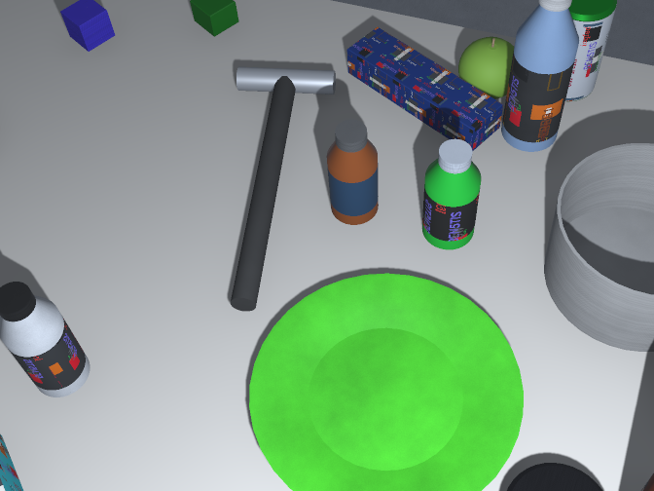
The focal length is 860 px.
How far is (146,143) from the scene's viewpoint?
3.149 feet

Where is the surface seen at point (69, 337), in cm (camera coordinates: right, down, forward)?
(-22.2, 7.9, 75.1)

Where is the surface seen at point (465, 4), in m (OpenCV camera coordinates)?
(0.357, -0.620, 2.221)

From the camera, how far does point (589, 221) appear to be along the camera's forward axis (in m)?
0.861

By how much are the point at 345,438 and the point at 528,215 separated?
11.89 inches

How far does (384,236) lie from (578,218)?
0.195 metres

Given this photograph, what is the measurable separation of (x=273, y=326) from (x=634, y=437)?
0.329 m

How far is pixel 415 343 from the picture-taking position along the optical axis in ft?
2.606

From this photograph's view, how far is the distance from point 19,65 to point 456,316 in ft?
2.016

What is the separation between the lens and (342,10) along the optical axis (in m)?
1.069

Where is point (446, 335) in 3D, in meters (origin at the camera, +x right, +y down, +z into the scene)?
(0.110, 0.083, 0.792)

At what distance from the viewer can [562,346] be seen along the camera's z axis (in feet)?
2.586

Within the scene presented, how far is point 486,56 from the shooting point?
922 millimetres

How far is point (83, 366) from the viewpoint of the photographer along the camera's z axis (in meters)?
0.785

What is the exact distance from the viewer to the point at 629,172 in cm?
82.7

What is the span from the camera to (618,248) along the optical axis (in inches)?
33.10
